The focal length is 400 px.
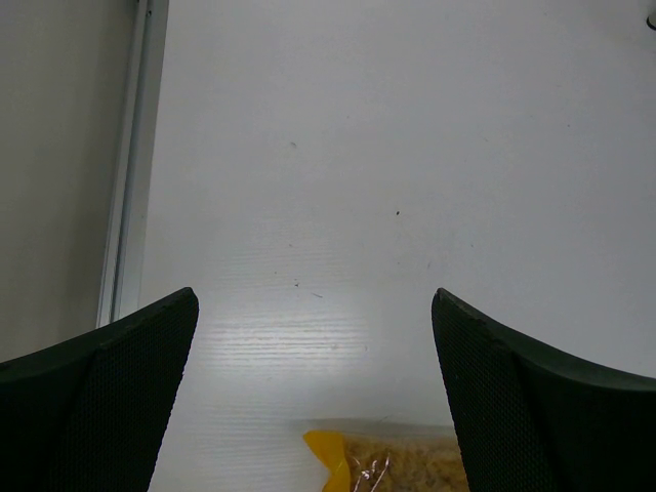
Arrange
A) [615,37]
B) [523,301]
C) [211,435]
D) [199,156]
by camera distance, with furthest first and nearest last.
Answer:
[615,37]
[199,156]
[523,301]
[211,435]

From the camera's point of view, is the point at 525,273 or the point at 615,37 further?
the point at 615,37

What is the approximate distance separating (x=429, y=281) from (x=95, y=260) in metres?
0.34

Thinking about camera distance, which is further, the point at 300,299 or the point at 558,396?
the point at 300,299

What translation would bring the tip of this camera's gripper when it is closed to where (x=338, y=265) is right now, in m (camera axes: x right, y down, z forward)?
(0.017, 0.000, 0.255)

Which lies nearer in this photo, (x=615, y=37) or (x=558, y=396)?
(x=558, y=396)

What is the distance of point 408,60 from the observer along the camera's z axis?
1.581 ft

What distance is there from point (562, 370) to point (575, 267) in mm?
393

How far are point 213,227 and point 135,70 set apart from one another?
23.4cm

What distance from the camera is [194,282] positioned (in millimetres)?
398

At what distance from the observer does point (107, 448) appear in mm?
96

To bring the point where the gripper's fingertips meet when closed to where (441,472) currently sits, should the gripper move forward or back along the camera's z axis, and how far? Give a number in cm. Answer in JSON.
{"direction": "forward", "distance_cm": 16.4}

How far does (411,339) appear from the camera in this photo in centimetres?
38.3

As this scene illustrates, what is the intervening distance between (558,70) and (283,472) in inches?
20.95

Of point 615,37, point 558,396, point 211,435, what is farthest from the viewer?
point 615,37

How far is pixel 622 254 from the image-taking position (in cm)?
40.9

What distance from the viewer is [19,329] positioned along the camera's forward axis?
38.0cm

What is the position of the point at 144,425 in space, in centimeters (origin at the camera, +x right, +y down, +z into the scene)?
(-5.2, 5.0, 11.2)

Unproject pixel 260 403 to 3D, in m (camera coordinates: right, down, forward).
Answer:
(-0.061, 0.139, 0.364)

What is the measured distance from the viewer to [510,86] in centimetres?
47.1

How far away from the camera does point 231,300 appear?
1.289 feet

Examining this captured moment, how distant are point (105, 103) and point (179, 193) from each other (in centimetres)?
15.7

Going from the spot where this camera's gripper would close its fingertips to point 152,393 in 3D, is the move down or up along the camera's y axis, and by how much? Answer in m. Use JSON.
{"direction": "down", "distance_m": 0.026}

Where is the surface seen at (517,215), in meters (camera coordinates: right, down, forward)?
(0.199, -0.036, 0.422)

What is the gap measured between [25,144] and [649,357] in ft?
2.08

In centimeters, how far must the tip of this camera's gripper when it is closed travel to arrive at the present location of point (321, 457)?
23.3

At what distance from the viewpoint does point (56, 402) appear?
79mm
